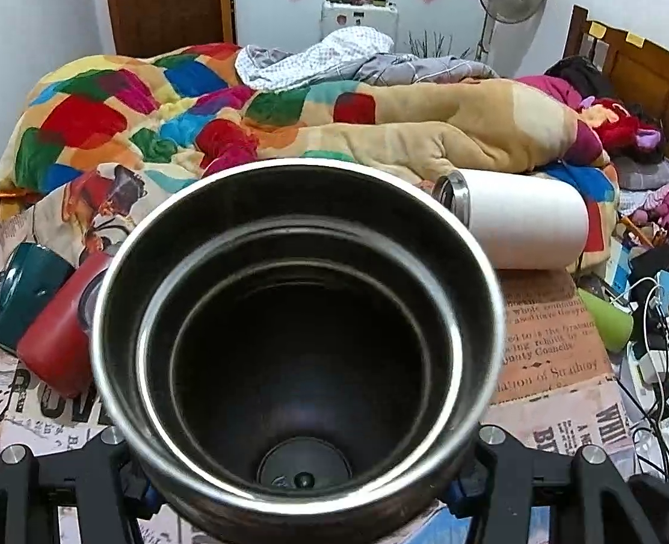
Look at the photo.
Input: Which one is farther, camera-wise: pixel <289, 433> or pixel <364, 511>?
a) pixel <289, 433>
b) pixel <364, 511>
Output: a) pixel <289, 433>
Input: Which is at less depth: pixel <583, 306> or pixel <297, 48>?
a) pixel <297, 48>
b) pixel <583, 306>
Output: b) pixel <583, 306>
Input: is pixel <435, 87> closer than 14 inches to the camera
a) Yes
b) No
Output: b) No
Input: Depth to pixel <218, 24>, please.
a) 81.0 inches
b) 161.3 inches
Output: a) 81.0 inches
Input: Report the depth value at pixel <53, 467>.
a) 2.3 inches
b) 1.4 inches
Output: a) 2.3 inches
